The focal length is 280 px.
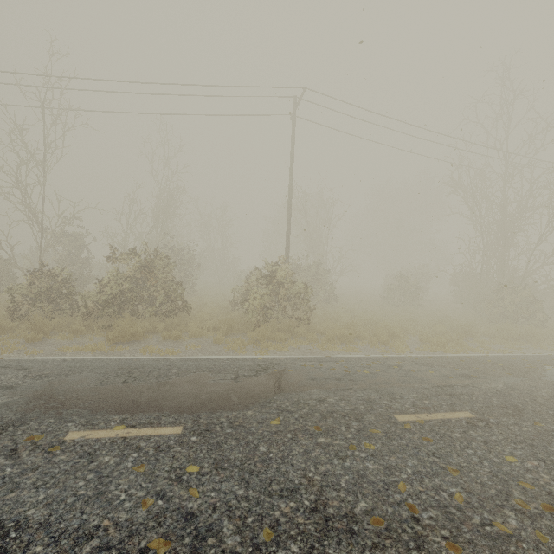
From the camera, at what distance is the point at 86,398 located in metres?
4.82

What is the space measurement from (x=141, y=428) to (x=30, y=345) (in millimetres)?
6793

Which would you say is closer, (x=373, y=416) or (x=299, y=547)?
(x=299, y=547)

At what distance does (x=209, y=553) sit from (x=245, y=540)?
12.8 inches

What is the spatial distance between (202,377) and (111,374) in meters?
1.95

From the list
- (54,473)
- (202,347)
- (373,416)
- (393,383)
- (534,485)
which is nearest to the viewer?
(54,473)

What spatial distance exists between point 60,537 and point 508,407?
7.00 meters

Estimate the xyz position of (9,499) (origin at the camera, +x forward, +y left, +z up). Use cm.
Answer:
(277, 267, -223)

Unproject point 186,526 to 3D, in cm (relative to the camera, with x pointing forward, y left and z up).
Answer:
(260, 85, -235)

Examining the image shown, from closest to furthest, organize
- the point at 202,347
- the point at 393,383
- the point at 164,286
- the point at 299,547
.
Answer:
the point at 299,547
the point at 393,383
the point at 202,347
the point at 164,286

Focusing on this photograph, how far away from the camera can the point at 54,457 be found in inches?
133

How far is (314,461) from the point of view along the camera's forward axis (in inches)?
140

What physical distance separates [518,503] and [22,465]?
5.66 m

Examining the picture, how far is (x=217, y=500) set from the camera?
2.90 metres

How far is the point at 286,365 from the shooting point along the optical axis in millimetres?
7129

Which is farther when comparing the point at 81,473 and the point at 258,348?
the point at 258,348

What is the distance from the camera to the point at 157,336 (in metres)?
10.0

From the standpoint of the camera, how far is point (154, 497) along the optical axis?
2.90 m

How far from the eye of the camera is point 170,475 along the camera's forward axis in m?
3.20

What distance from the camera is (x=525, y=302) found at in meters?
15.5

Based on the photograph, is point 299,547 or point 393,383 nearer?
point 299,547
